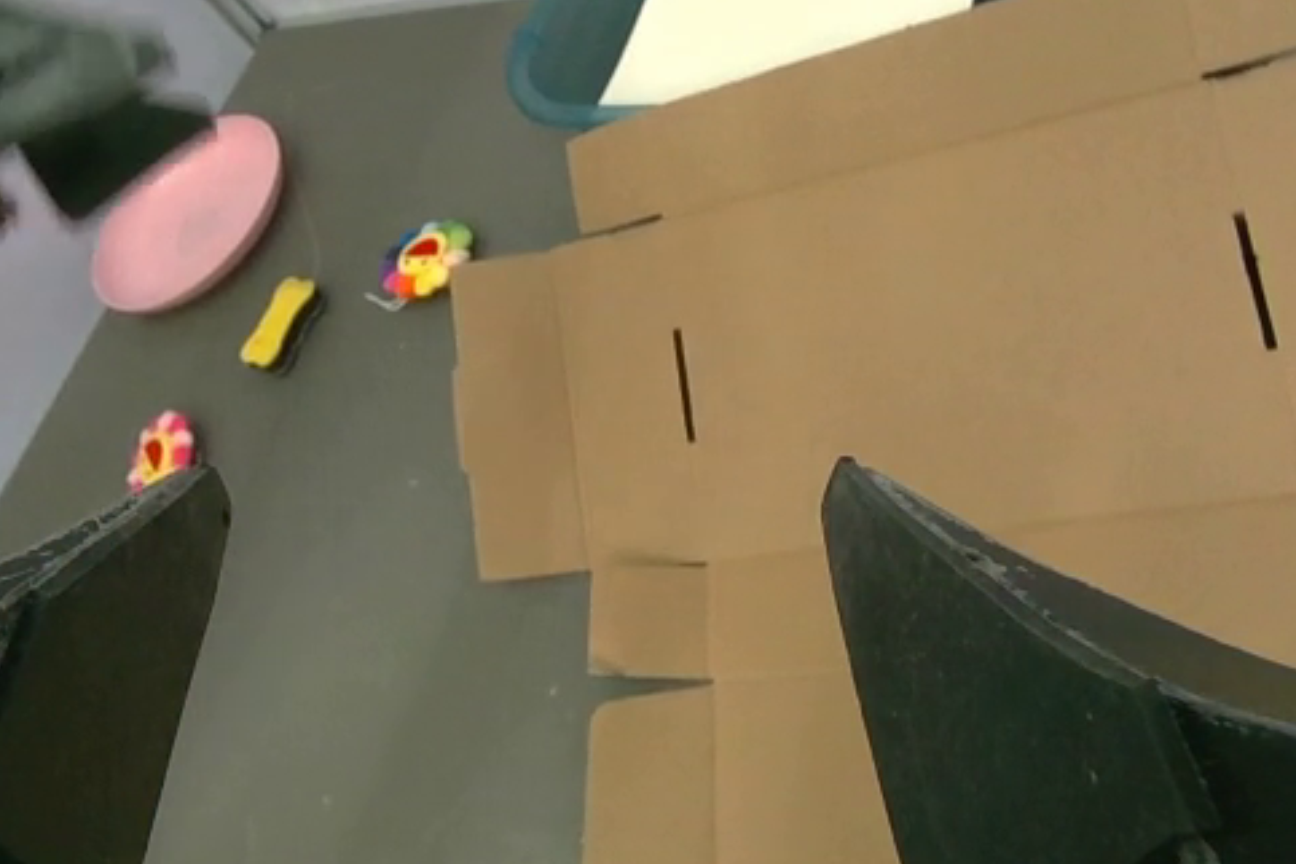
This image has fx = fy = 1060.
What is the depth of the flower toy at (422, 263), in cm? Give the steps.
Physical size ≈ 7.1 cm
Edges: (389, 297), (463, 223)
Size in pixels = √((463 - 389)² + (297 - 223)²) = 105 px
Depth = focal length × physical size / size in pixels = 1060 × 7.1 / 105 = 71.7 cm
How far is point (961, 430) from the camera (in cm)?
49.8
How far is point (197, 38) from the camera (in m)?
1.02
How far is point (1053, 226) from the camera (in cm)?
48.1
